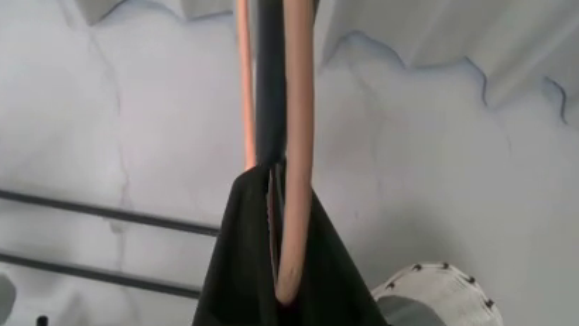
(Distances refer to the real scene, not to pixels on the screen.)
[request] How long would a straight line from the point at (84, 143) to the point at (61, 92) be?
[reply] 0.150 m
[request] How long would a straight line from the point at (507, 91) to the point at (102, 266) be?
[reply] 1.000 m
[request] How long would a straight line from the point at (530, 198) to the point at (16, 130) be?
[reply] 1.233 m
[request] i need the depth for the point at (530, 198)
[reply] 1.122 m
